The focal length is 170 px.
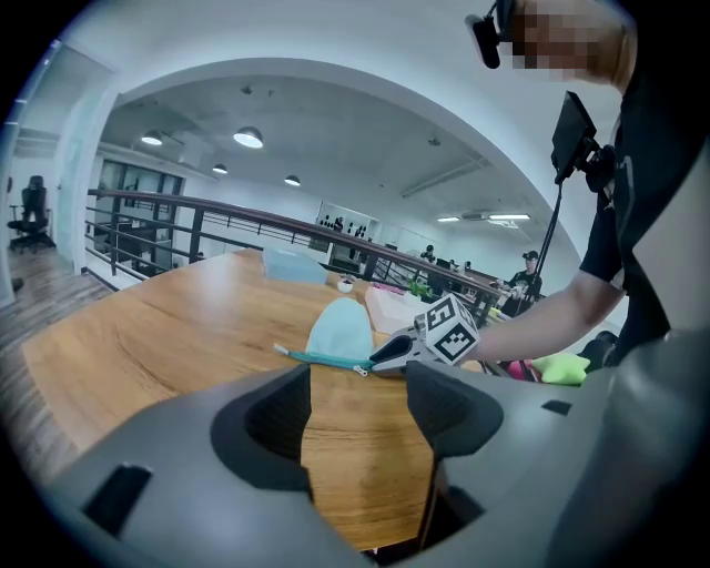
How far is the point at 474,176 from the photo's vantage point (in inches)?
119.93

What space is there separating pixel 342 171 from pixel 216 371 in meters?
6.386

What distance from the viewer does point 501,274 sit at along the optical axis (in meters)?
4.151

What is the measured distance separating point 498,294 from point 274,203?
6.941m

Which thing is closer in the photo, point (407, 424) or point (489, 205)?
point (407, 424)

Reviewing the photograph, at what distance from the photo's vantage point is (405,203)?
591.2 cm

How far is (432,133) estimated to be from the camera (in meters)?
2.373

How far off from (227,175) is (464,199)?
8175 mm

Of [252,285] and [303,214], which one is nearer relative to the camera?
[252,285]

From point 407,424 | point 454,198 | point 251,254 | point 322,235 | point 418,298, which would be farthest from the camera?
point 454,198

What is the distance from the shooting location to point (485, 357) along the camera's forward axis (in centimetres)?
26.3

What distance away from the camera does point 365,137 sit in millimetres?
3129

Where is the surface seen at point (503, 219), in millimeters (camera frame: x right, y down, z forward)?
(3685, -1613, 3291)

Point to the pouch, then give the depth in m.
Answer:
[341,331], 0.361 m

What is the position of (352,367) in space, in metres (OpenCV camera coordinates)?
(-0.009, 0.160, 0.296)

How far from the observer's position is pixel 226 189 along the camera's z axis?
16.076 ft

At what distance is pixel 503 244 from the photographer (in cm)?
413.6

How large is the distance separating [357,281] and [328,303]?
1.411 feet
